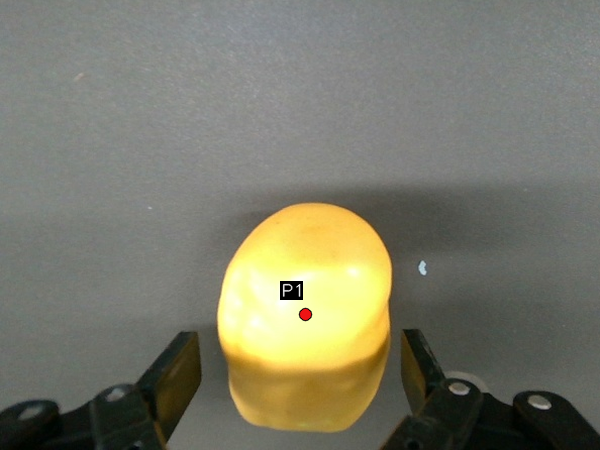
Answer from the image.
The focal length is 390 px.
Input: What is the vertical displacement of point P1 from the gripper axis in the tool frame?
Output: 0.030m up
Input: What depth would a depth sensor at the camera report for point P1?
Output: about 0.134m
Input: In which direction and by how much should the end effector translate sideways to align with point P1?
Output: 0.003m right
